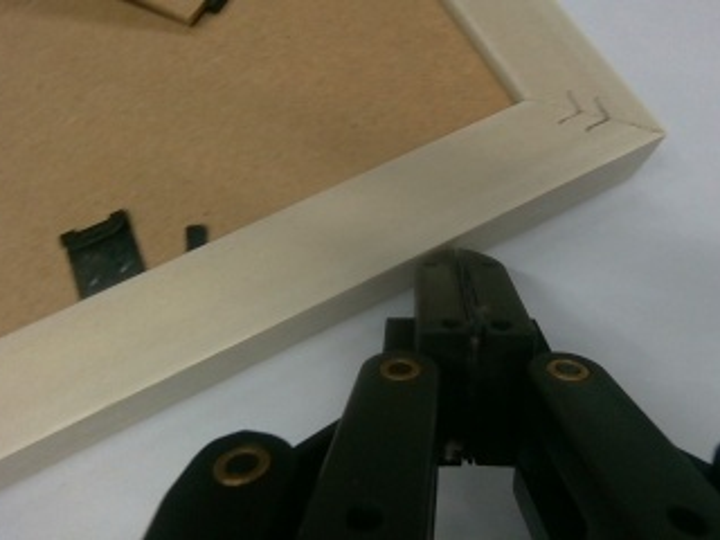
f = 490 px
**Question:** distance from camera to the surface at (86,286)? Tell me briefly.
**Answer:** I'd say 11.4 cm.

**Question:** If you stretched a string from the surface at (482,169) straight to the surface at (64,484), how long would it be? Tell me briefly.
**Answer:** Roughly 10.5 cm in a straight line.

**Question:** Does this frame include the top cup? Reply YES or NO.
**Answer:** NO

**Question:** Check whether the distance from the camera to the black turn clip at pixel (100,257) is below 30 cm. Reply YES or NO.
**Answer:** YES

